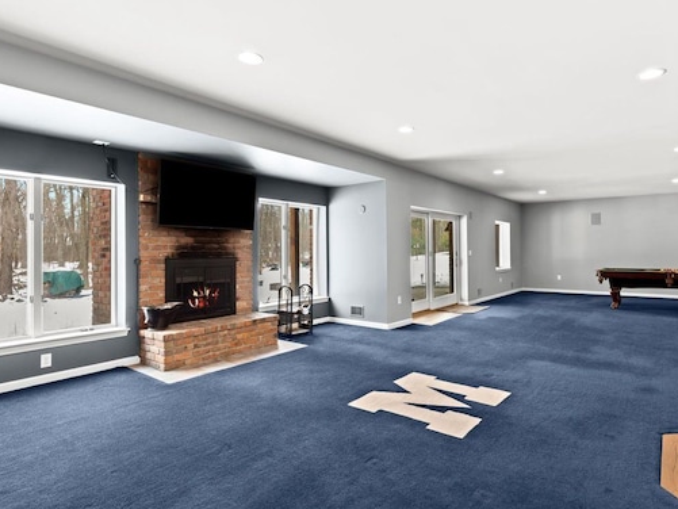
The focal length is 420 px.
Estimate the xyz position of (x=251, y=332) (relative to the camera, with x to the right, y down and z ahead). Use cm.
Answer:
(-104, 93, 514)

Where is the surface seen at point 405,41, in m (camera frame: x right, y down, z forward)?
(0.44, -1.39, 2.66)

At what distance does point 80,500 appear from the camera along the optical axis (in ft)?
7.19

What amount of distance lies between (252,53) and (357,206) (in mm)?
3896

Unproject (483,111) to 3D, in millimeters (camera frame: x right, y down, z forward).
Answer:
(1433, -1407, 3979)

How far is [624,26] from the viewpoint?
236cm

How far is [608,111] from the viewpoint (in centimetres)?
388

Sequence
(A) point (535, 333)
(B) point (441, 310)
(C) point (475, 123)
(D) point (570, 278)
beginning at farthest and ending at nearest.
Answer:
(D) point (570, 278)
(B) point (441, 310)
(A) point (535, 333)
(C) point (475, 123)

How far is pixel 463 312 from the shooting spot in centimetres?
784

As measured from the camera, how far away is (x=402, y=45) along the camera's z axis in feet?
8.90

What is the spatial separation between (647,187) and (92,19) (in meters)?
10.0

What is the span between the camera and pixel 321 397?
3.50 meters

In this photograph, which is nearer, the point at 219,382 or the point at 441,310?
the point at 219,382

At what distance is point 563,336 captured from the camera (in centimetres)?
559

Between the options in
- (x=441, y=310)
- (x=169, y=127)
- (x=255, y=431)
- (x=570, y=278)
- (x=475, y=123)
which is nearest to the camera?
(x=255, y=431)

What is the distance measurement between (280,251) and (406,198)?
2197 mm

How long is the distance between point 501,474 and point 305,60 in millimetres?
2920

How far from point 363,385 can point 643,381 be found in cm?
256

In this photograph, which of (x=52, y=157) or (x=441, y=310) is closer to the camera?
(x=52, y=157)

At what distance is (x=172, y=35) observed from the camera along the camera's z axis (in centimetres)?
269

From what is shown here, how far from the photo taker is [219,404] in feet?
11.2

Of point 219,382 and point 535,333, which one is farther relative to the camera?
point 535,333

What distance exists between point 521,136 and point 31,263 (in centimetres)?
530
